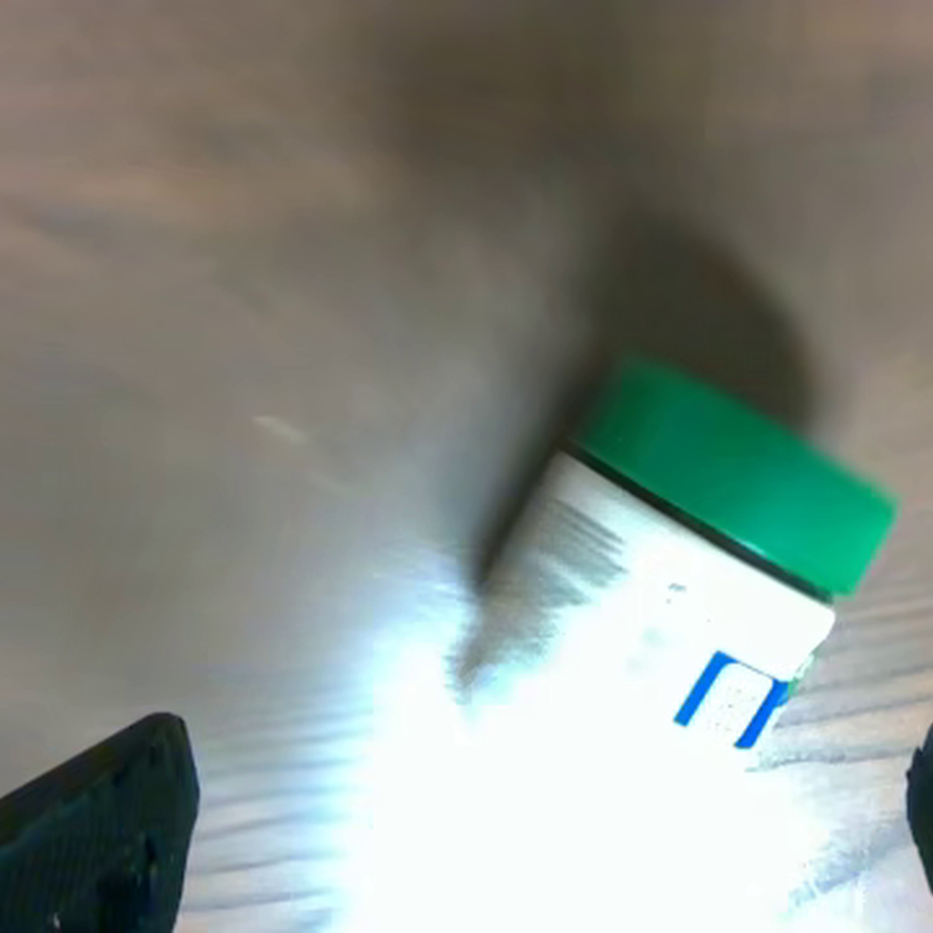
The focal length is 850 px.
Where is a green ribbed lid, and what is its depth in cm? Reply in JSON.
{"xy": [675, 436], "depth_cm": 16.9}
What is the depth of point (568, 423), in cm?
22.1
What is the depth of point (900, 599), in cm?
22.9
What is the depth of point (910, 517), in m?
0.227
